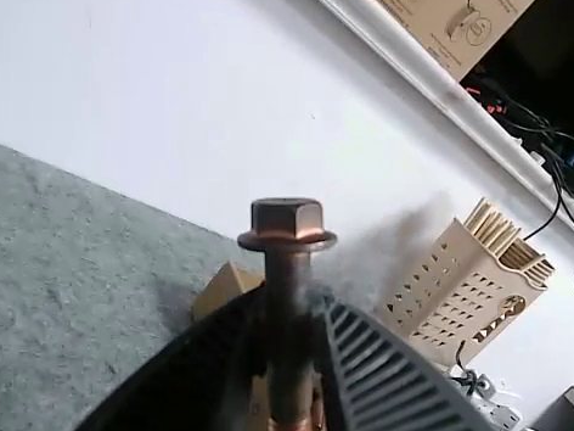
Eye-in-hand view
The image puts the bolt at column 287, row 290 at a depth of 0.114 m.
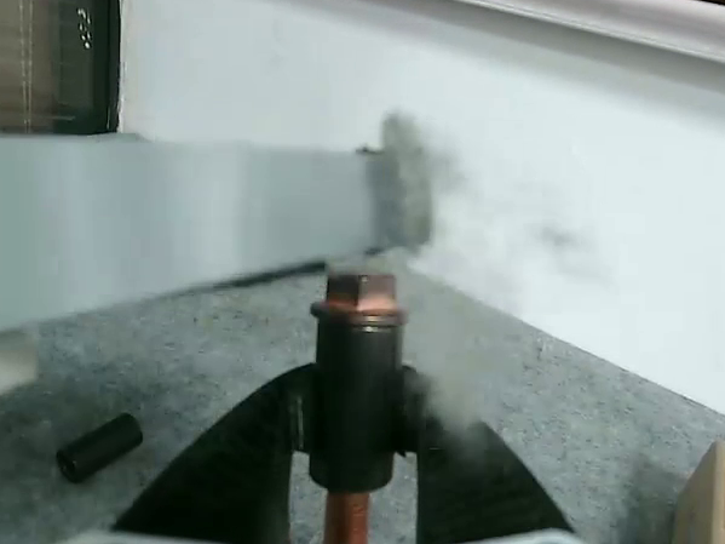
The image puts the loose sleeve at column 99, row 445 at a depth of 0.257 m.
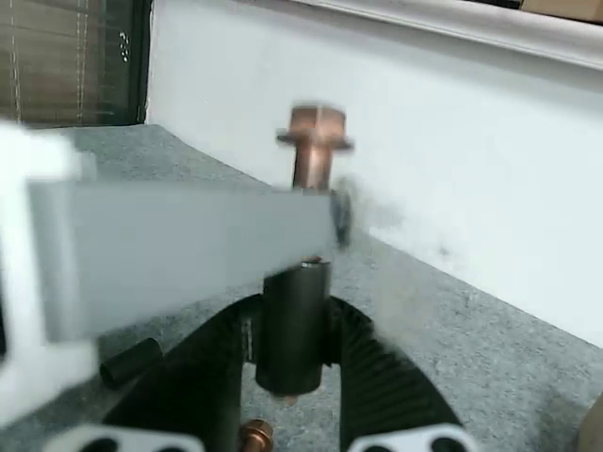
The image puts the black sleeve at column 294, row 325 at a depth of 0.107 m.
